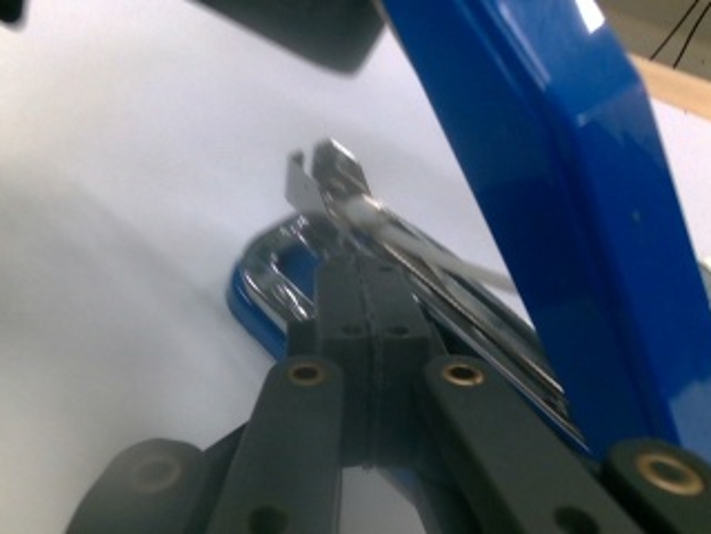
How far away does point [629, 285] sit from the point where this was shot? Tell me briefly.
Estimated at 7.6 centimeters.
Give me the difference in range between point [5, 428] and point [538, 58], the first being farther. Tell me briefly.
4.1 centimeters, approximately.
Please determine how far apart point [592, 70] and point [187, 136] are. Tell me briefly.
Close to 15.9 centimeters.
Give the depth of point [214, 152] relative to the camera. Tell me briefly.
Roughly 18.7 centimeters from the viewpoint.
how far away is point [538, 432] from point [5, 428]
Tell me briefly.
12.1 centimeters or so.
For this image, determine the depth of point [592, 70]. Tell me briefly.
Looks like 7.3 centimeters.
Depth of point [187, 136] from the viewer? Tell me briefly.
Around 19.2 centimeters.
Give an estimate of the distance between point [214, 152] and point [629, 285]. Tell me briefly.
Straight line: 15.5 centimeters.
